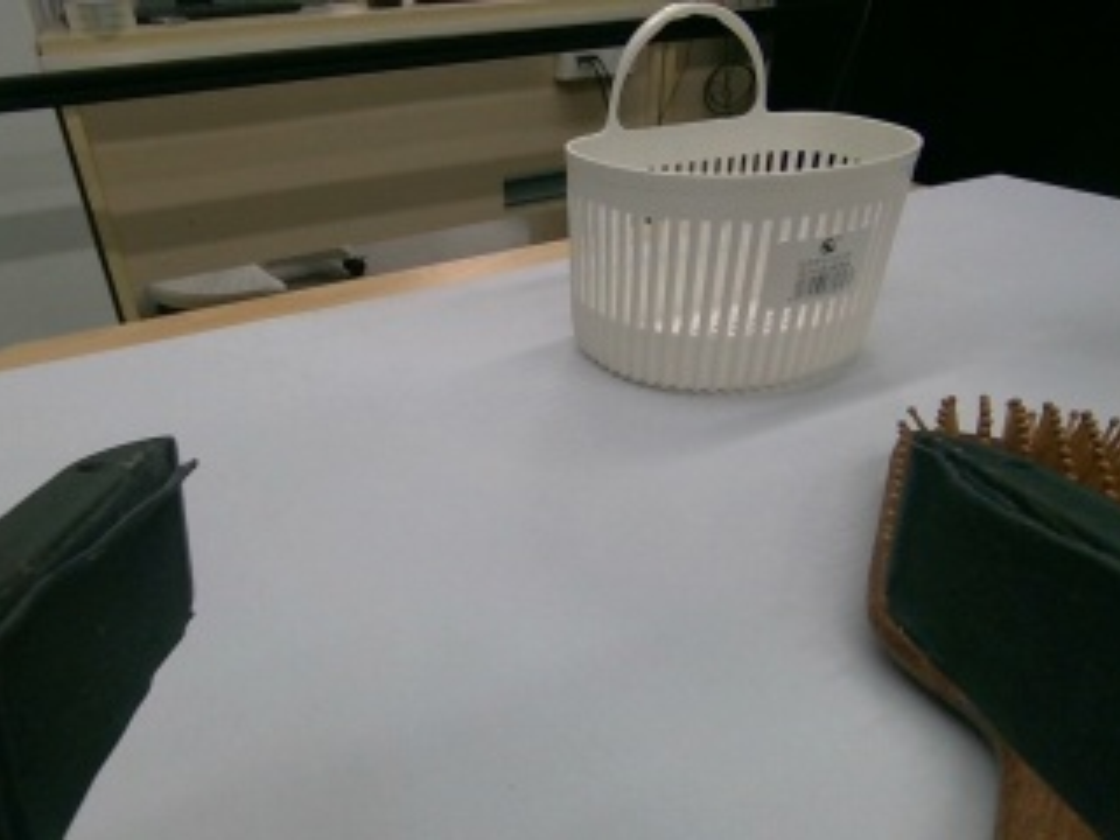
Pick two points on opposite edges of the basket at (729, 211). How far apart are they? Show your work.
Physical size ≈ 14.5 cm
Opposite edges: (567, 162), (887, 253)
Apparent size = √((887 − 567)² + (253 − 162)²) = 333 px
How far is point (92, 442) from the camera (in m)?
0.344
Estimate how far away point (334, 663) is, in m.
0.225
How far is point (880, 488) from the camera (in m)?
0.283
